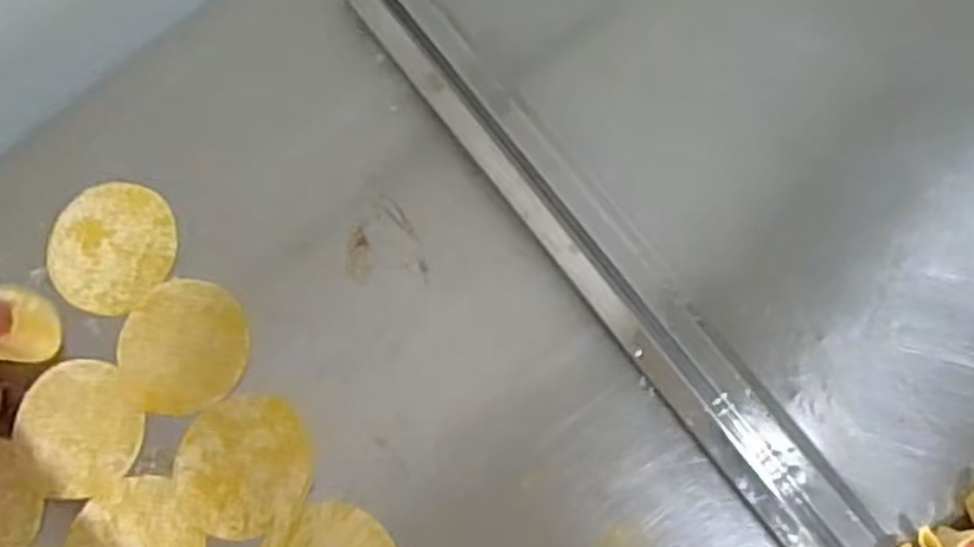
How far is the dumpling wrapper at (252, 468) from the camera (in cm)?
49.7
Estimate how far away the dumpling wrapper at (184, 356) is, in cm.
51.0
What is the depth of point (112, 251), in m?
0.523
